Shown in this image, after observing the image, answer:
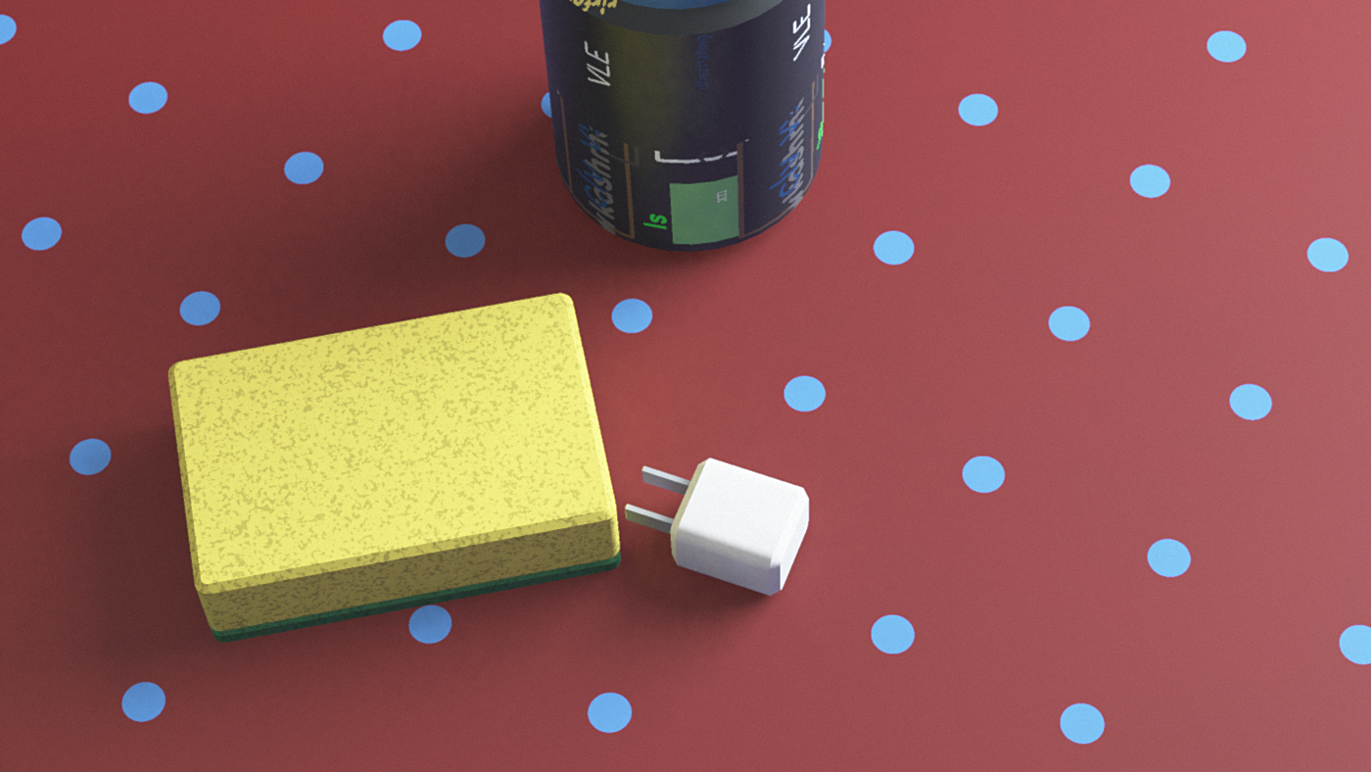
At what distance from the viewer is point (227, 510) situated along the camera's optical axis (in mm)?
808

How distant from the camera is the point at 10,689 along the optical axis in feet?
2.684

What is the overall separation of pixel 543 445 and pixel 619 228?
0.293 ft

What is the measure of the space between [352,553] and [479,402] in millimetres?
56

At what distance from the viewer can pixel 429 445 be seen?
81.7cm

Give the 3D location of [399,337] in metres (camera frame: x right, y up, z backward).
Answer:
(-0.079, 0.013, -0.835)

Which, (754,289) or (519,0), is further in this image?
(519,0)

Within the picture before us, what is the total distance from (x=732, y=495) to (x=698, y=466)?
14mm

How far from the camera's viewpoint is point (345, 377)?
829mm

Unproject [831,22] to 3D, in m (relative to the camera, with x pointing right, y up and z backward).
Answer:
(0.045, 0.112, -0.928)

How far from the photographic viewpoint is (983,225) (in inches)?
34.94

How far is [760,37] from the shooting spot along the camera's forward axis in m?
0.802

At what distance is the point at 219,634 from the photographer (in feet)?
2.687

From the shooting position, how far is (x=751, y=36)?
2.624 feet

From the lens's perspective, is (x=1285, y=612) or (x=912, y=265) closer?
(x=1285, y=612)

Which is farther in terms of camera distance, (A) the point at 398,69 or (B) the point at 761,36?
(A) the point at 398,69

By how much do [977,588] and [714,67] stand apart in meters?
0.159
